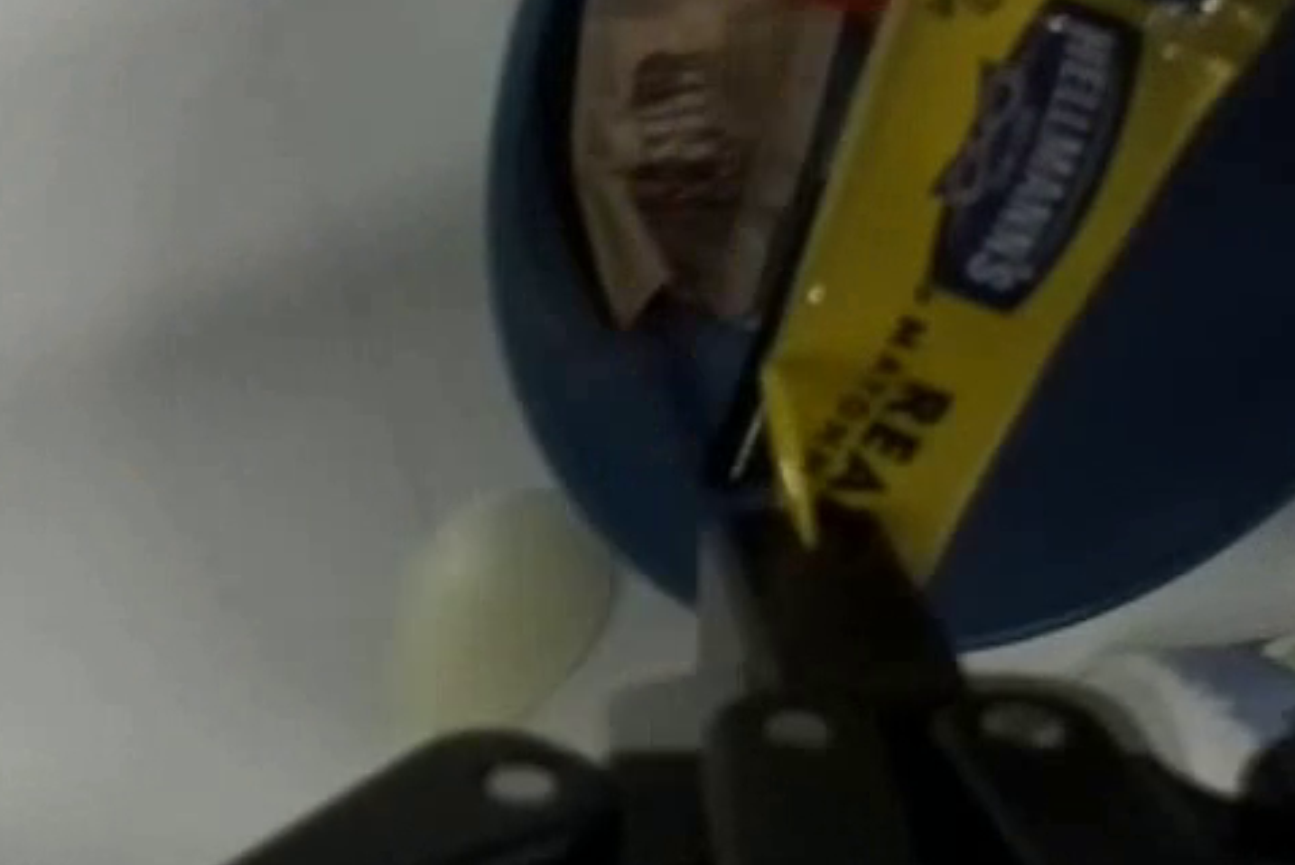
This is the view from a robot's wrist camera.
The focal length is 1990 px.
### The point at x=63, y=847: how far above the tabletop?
approximately 0 mm

